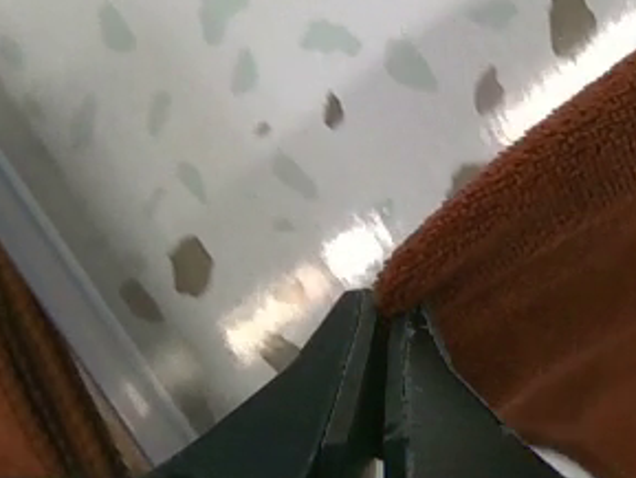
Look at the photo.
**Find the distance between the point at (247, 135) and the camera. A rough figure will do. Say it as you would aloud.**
twenty-seven centimetres

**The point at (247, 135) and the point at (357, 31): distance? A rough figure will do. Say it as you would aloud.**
five centimetres

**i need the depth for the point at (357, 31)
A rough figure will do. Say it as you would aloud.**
twenty-six centimetres

